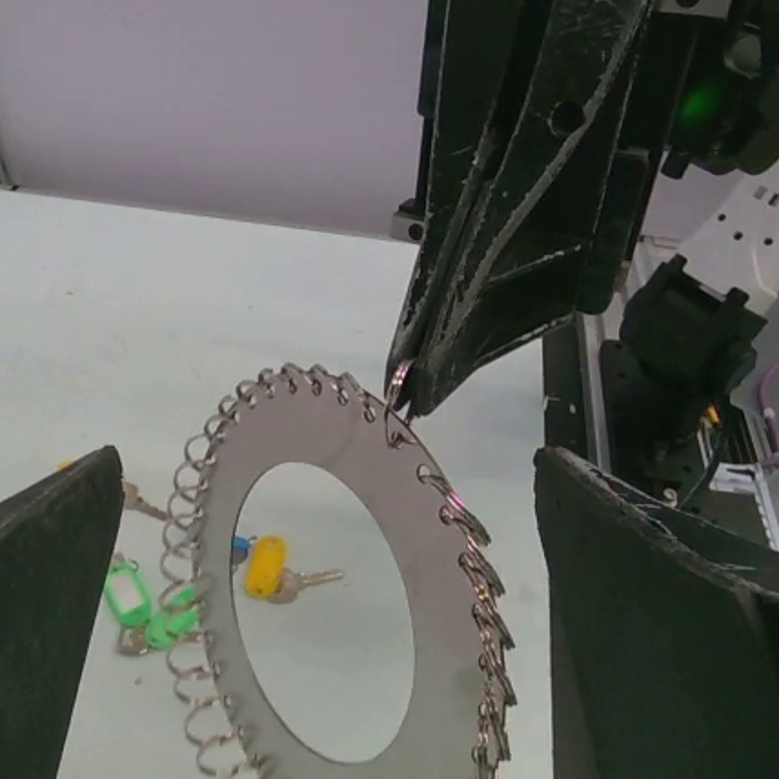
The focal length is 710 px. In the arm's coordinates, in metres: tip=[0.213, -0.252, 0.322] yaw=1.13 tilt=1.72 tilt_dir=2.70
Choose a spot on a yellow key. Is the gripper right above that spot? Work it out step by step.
Yellow key: pixel (266, 557)
Where the gripper would land: below the image
Error right in the image ≈ -0.037 m
Error up in the image ≈ 0.182 m
Image right, in the arm's axes = (cos(yaw), sin(yaw)) = (cos(1.13), sin(1.13)) = (0.427, 0.904)
Image up, in the arm's axes = (-sin(yaw), cos(yaw)) = (-0.904, 0.427)
Move = error right × image right + error up × image up = -0.037 × (0.427, 0.904) + 0.182 × (-0.904, 0.427) = (-0.180, 0.044) m
Goal = tip + move = (0.213, -0.252) + (-0.180, 0.044) = (0.033, -0.208) m
Length of the move = √((-0.180)² + 0.044²) = 0.185 m
Lined up (within 0.02 m)? 0.185 ≥ 0.02, so no
